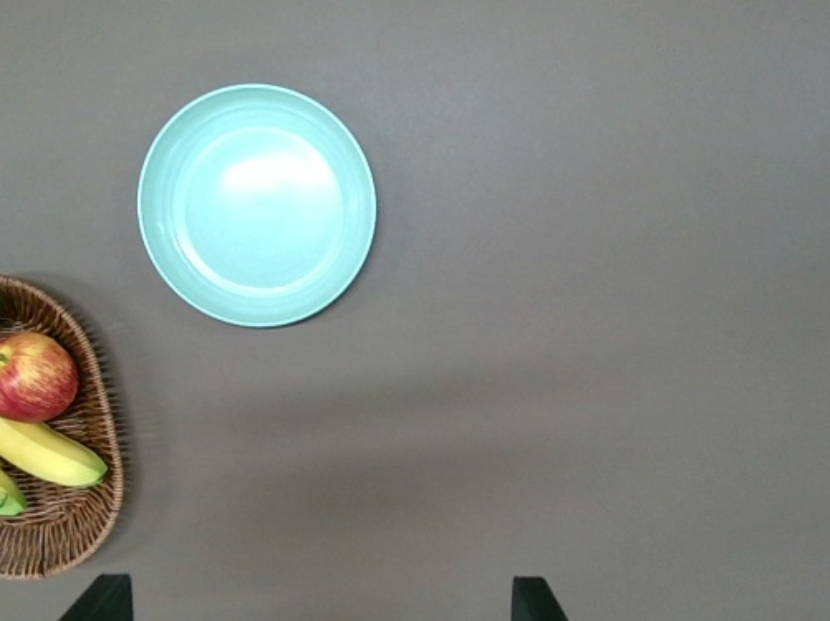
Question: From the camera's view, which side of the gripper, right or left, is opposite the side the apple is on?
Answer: right

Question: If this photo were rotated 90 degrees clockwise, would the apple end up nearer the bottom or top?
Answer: top

